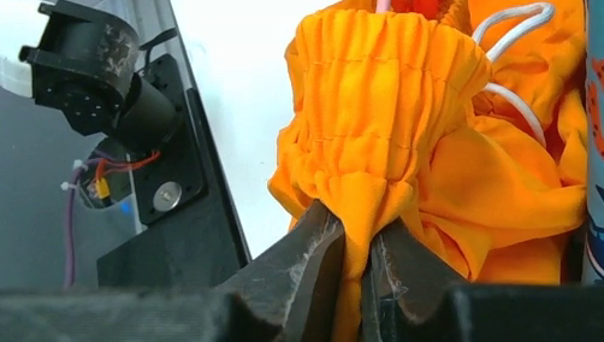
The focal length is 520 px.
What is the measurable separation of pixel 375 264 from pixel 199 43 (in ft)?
1.743

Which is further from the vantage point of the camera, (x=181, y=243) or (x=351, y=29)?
(x=181, y=243)

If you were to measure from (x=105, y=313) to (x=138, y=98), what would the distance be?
470 millimetres

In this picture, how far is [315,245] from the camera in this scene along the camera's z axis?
0.328 ft

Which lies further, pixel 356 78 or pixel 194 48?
pixel 194 48

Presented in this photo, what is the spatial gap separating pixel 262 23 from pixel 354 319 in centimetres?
50.0

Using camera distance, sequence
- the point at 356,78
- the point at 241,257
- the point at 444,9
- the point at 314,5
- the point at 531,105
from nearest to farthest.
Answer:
the point at 356,78
the point at 444,9
the point at 531,105
the point at 241,257
the point at 314,5

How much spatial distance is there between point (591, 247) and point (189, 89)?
0.444m

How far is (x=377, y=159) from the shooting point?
113 mm

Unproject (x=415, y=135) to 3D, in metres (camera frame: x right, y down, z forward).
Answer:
(0.027, -0.008, 0.119)

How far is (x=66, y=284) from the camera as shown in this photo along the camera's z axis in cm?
50.4

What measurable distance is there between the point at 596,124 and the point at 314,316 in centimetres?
12.6

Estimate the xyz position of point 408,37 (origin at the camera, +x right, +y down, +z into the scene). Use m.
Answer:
(0.025, -0.031, 0.119)

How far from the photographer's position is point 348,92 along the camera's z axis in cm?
11.7

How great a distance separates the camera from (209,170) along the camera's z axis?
0.487m

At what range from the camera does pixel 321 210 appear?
0.118m

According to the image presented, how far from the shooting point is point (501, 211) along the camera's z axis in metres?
0.174

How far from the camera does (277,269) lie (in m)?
0.089

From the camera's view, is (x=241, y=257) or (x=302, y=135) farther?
(x=241, y=257)

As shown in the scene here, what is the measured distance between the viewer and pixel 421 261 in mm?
90

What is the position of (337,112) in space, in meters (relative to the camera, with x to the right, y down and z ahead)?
(0.008, -0.013, 0.118)

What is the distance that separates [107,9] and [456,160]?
0.653 meters

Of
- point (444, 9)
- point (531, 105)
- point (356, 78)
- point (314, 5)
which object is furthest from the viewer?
point (314, 5)
